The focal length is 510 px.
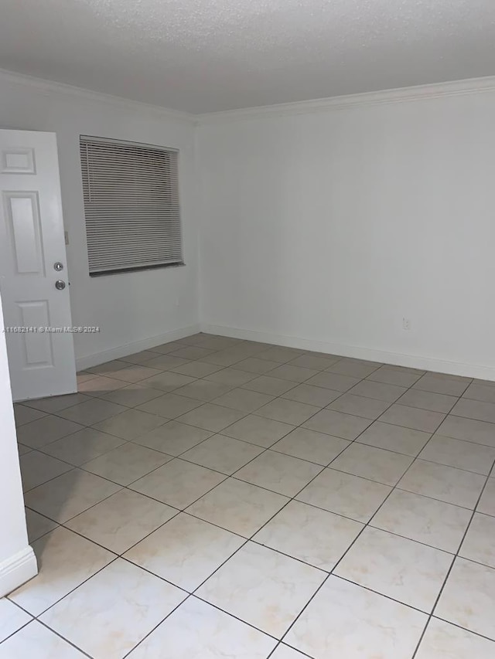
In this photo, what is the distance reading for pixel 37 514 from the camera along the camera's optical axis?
2467 mm

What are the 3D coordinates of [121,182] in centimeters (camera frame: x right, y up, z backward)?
(-119, 139, -486)

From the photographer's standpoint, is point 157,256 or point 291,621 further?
point 157,256

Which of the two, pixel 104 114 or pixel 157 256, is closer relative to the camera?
pixel 104 114

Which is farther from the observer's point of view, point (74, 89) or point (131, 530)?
point (74, 89)

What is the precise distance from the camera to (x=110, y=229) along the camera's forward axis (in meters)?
4.83

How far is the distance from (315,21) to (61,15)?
1317 mm

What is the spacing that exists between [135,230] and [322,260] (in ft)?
6.13

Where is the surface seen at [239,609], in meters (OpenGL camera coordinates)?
(-0.03, -1.03, -1.89)

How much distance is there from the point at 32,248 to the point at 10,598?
2.52m

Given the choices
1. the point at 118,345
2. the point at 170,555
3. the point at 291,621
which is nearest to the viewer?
the point at 291,621

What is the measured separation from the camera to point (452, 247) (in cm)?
434

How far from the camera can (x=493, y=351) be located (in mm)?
4305

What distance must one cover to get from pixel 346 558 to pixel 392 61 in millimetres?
3132

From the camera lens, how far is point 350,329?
16.4 ft

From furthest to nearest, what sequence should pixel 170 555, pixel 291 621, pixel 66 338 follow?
pixel 66 338, pixel 170 555, pixel 291 621

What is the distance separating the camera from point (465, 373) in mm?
4445

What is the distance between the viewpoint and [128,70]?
3.63m

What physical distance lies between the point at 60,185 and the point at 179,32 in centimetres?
174

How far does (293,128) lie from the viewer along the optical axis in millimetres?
4930

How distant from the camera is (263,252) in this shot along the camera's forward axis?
17.7ft

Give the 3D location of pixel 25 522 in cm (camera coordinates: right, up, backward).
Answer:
(-88, -76, -202)

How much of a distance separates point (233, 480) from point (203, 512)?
0.32 metres
